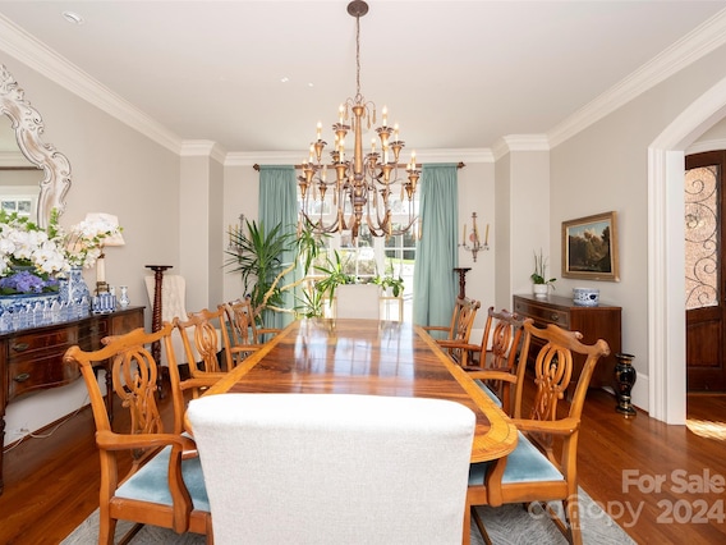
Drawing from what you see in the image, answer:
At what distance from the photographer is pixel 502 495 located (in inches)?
50.3

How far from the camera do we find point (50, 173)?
2654 millimetres

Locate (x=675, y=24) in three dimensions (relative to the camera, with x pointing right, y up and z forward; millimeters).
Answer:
(2021, 1604, 2511)

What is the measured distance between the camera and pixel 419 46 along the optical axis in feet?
8.57

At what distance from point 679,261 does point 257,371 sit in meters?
3.17

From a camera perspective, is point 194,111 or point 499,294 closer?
point 194,111

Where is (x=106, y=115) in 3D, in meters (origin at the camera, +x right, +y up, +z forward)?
(-2.35, 1.43, 3.28)

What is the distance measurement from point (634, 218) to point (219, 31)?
3.55 meters

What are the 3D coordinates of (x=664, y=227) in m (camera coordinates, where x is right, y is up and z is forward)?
(2.30, 0.35, 2.96)

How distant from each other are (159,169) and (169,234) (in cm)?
75

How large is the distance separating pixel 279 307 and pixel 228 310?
2314 millimetres

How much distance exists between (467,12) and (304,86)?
4.67 feet

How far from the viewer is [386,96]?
132 inches

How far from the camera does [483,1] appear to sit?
220cm

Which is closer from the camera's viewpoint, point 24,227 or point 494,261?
point 24,227

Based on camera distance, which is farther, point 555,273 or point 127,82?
point 555,273

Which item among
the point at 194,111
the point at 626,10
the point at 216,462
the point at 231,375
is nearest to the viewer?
the point at 216,462

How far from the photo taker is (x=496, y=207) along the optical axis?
196 inches

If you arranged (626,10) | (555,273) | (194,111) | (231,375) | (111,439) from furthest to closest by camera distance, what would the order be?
(555,273) > (194,111) > (626,10) > (231,375) > (111,439)

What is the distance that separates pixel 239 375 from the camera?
1553mm

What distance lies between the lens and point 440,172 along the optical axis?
494 centimetres

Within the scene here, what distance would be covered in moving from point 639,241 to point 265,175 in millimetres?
4151

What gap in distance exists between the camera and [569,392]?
3644 millimetres
